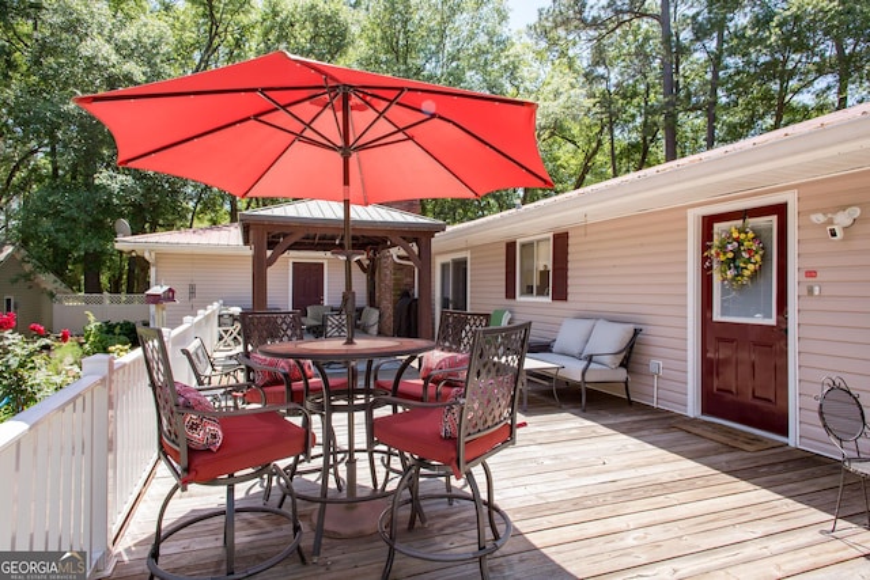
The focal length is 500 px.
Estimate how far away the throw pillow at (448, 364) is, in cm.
313.5
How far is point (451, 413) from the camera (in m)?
2.139
